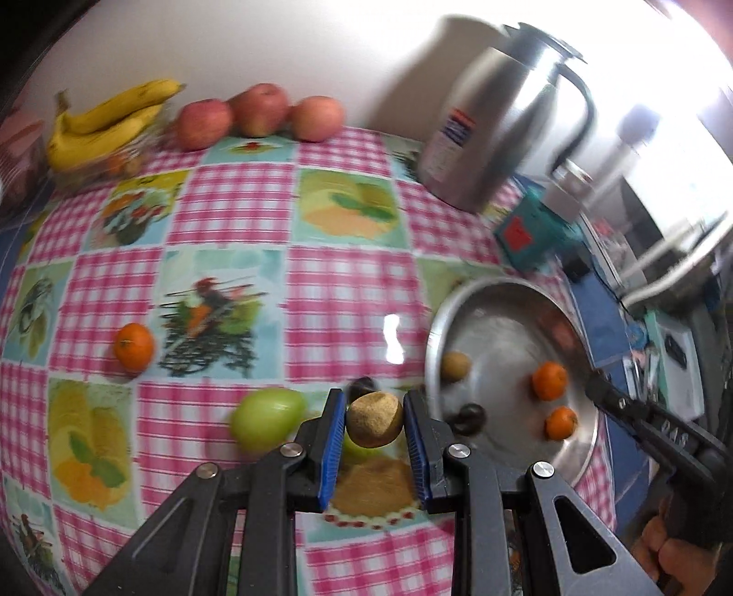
Input: What's the as-the-crow-flies distance from the brown kiwi at column 374, row 424 to the steel kettle at column 494, row 119?
Output: around 0.309 metres
Input: What is the direct line distance between the teal box at column 526, row 234 and the green fruit at column 265, row 420?
Output: around 0.320 metres
Input: How far is it from the steel bowl at column 463, row 303 over to the orange at column 133, row 345?
Output: around 0.259 metres
Input: Distance between the spot at column 448, row 535 and the spot at column 350, row 115 please
Output: around 0.516 metres
Input: Report the point-to-point distance between the spot at column 467, row 154 and the spot at column 277, row 283.
Output: around 0.248 metres
Input: I'm wondering how far the spot at column 320, row 295 is from the spot at column 500, row 392.
Output: around 0.185 metres
